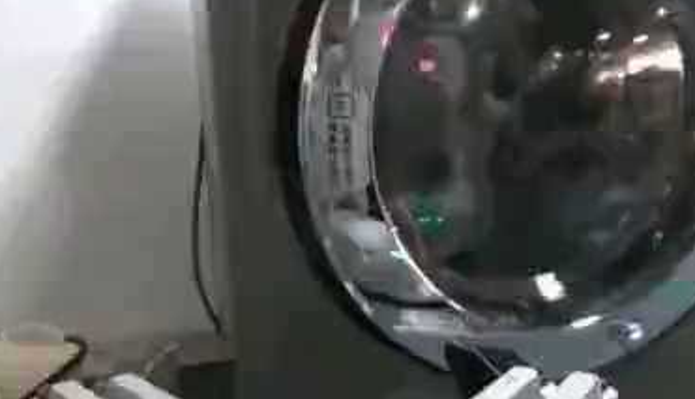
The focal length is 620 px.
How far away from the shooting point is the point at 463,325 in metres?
0.653

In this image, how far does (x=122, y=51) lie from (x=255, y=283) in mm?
778

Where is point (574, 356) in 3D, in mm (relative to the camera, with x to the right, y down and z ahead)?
(247, 174, 701)

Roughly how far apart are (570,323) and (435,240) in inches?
7.06

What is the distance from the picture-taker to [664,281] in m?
0.731

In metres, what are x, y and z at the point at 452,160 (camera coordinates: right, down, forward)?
(0.113, -0.043, 0.695)

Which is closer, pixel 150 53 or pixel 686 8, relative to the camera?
pixel 686 8

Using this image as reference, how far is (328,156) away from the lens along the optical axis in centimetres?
58.6

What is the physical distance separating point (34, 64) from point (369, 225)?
89.4 centimetres

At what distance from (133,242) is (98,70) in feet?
1.190

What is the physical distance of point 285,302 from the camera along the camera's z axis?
64.0cm

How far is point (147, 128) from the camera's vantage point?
4.100ft

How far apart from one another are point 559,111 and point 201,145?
783 millimetres

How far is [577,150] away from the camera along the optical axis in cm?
73.1

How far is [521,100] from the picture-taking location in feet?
2.319

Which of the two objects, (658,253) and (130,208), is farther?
(130,208)

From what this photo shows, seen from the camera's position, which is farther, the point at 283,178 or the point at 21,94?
the point at 21,94

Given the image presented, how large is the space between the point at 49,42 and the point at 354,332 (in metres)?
0.901

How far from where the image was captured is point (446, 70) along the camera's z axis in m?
0.671

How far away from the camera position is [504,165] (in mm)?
714

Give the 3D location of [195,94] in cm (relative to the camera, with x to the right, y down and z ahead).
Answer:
(-31.7, -21.7, 126.7)
